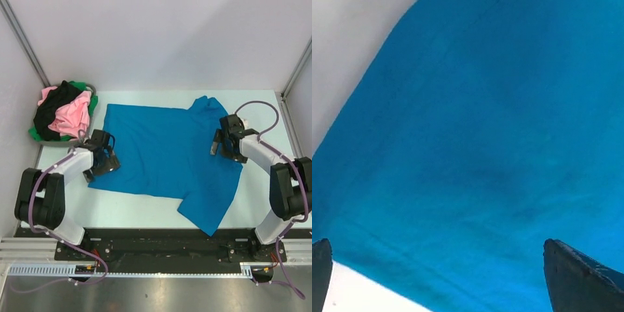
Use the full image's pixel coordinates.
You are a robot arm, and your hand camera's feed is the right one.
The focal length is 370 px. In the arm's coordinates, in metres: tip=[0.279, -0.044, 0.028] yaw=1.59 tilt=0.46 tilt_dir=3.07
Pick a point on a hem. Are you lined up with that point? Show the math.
Hem: pixel (419, 281)
Going straight down, the gripper lands at: (434, 225)
Offset right in the picture ≈ -0.008 m
Offset up in the picture ≈ -0.033 m
Picture right, in the arm's axes = (cos(yaw), sin(yaw)) = (cos(1.59), sin(1.59)) = (-0.019, 1.000)
Picture up, in the arm's axes = (-sin(yaw), cos(yaw)) = (-1.000, -0.019)
Move = offset right × picture right + offset up × picture up = -0.008 × (-0.019, 1.000) + (-0.033) × (-1.000, -0.019) = (0.033, -0.007) m
New position = tip + move = (0.279, -0.044) + (0.033, -0.007) = (0.312, -0.051) m
Distance to move = √(0.033² + (-0.007)²) = 0.034 m
Lined up (within 0.02 m)? 0.034 ≥ 0.02, so no
